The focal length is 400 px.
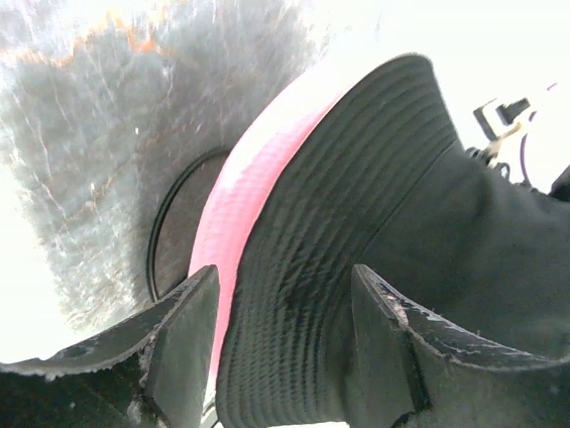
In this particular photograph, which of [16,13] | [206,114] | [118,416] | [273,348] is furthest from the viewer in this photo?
[206,114]

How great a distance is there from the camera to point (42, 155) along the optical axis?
17.7 cm

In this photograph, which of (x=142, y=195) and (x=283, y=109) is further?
(x=142, y=195)

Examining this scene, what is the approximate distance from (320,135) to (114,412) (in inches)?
5.54

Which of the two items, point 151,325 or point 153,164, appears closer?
point 151,325

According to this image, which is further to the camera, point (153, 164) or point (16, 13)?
point (153, 164)

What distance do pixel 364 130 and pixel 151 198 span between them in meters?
0.135

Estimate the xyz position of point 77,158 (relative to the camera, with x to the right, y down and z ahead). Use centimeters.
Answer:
(-10.1, -2.7, 19.2)

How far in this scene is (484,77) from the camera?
2.304 ft

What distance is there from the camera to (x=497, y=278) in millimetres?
173

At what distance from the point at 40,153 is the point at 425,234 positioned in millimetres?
179

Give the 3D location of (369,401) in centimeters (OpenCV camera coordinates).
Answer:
(2.5, 5.5, 11.4)

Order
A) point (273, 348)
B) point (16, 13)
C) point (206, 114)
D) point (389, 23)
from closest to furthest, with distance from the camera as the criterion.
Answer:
point (16, 13), point (273, 348), point (206, 114), point (389, 23)

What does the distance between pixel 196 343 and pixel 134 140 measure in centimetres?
14.6

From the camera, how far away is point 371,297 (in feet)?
0.361

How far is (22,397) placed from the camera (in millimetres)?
44

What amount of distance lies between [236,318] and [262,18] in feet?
0.720

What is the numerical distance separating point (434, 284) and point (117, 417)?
0.151 metres

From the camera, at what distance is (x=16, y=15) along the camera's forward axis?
0.509 feet

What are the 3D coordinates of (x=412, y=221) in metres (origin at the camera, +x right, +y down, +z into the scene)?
(0.060, 0.004, 0.186)

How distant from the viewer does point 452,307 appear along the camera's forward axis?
0.174 m

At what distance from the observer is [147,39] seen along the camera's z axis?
0.688 feet

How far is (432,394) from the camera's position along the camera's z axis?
0.065m
